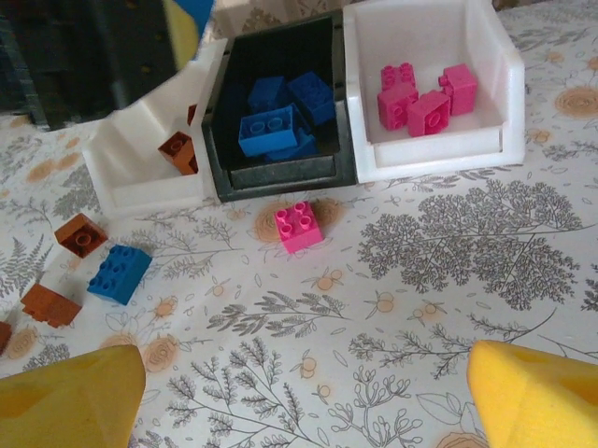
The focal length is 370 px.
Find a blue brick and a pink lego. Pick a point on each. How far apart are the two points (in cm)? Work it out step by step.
Blue brick: pixel (117, 279), depth ≈ 31.1 cm
Pink lego: pixel (297, 226), depth ≈ 29.1 cm
Gap in the image plane ≈ 16.2 cm
Depth gap = 31.1 - 29.1 = 2.0 cm
Distance = sqrt(gap in the image plane^2 + depth gap^2) = sqrt(16.2^2 + 2.0^2) = 16.3 cm
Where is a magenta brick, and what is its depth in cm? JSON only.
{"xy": [428, 114], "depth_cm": 30.5}
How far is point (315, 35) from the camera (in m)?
0.36
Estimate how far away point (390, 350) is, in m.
0.24
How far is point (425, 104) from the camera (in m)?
0.31
